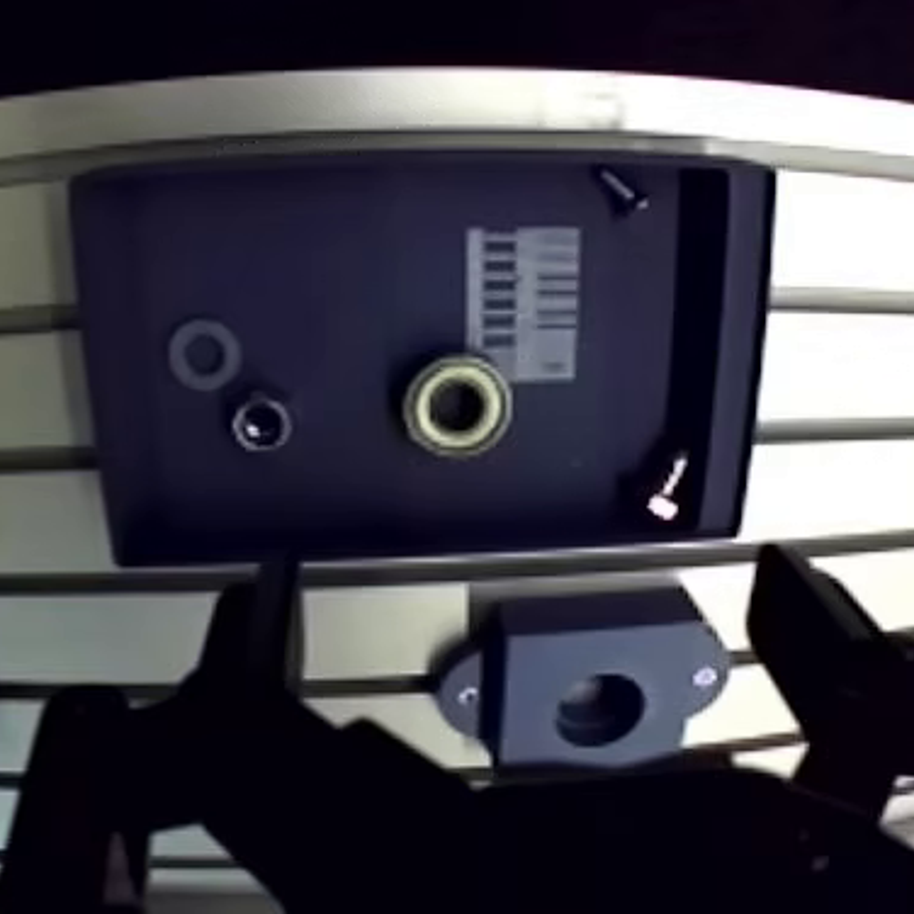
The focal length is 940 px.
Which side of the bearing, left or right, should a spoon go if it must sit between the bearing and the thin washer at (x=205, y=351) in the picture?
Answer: left
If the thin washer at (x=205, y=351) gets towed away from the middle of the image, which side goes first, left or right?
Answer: left
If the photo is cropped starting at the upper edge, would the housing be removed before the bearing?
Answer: no
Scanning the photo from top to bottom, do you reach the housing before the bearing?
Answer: no
